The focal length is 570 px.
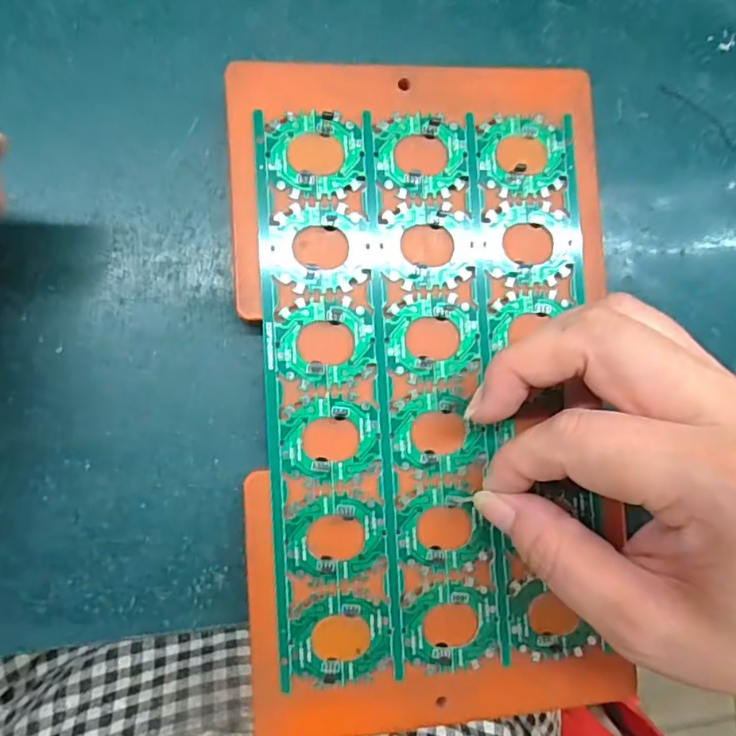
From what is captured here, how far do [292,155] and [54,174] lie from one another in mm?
88

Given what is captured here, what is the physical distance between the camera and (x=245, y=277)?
0.199m

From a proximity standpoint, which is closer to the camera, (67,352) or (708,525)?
(708,525)

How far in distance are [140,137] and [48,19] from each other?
5.5cm

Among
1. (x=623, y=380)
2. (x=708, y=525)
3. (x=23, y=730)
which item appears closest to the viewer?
(x=708, y=525)

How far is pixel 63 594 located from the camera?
199 millimetres

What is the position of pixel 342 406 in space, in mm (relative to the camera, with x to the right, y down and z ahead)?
(-9, 14, 200)

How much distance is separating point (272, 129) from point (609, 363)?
140 mm

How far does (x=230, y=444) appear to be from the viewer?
210mm

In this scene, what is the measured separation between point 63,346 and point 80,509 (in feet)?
0.193

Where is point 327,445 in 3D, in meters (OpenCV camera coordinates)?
(-0.014, 0.027, 0.199)

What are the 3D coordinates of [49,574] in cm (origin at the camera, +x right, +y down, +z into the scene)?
(-11.2, 7.2, 19.9)

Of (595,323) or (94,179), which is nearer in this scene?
(595,323)

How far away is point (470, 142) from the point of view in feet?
0.699

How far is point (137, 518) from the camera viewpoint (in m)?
0.203

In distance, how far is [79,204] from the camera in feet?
0.681

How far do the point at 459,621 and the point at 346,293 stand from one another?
0.407 feet

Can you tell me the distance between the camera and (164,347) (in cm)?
20.9

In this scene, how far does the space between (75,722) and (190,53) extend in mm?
272

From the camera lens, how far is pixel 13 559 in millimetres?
196

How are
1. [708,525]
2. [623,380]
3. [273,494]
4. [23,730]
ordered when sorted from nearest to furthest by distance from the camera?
1. [708,525]
2. [623,380]
3. [273,494]
4. [23,730]

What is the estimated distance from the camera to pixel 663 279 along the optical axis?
0.786 ft
